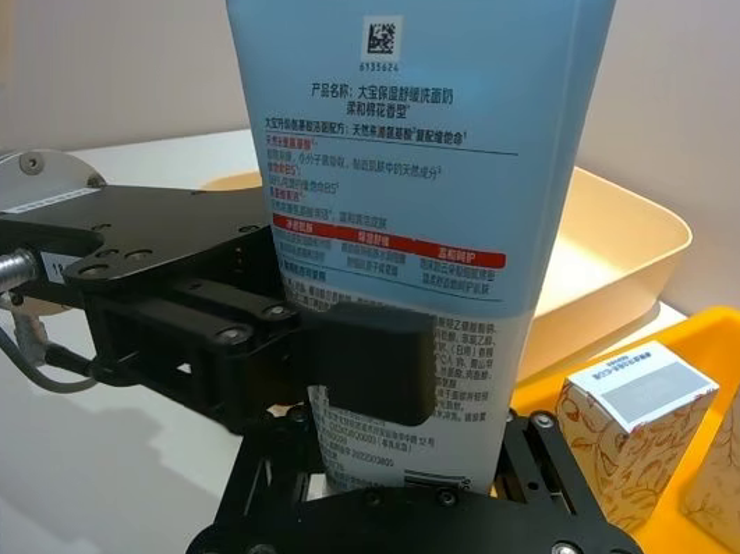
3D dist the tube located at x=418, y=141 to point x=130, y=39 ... 68.0 cm
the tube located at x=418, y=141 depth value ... 8.9 cm
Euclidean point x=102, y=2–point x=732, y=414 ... 70.0 cm
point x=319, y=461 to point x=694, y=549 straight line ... 25.0 cm
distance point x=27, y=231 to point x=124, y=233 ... 4.0 cm
